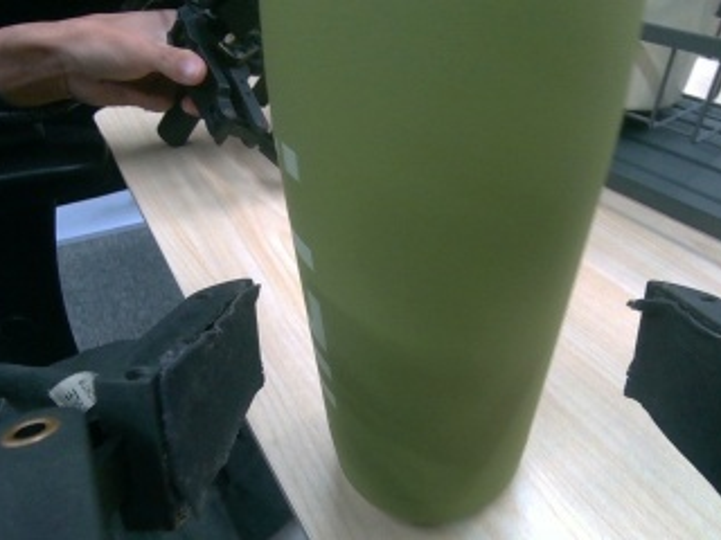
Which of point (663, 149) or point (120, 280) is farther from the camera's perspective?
point (120, 280)

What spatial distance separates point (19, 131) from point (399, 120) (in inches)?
14.87

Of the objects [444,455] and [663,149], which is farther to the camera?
[663,149]

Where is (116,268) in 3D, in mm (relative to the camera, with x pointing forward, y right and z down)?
(1216, -579, -3)

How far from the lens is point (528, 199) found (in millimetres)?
89

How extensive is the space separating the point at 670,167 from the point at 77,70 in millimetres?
388

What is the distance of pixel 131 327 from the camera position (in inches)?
42.04

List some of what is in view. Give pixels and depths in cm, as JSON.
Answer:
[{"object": "green bottle", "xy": [447, 237], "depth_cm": 8.7}]

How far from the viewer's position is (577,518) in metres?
0.163

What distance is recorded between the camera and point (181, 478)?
0.071 metres

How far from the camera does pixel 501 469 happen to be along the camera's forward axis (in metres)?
0.153

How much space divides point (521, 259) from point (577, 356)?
0.141 m

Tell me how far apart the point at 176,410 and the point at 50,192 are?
1.221 ft

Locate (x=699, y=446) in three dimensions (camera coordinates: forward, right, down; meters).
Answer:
(0.077, 0.056, 0.029)

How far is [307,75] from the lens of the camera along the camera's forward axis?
0.240 feet

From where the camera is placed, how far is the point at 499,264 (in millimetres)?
97

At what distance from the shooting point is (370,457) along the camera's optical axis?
0.147 meters

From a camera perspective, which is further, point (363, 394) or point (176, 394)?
point (363, 394)
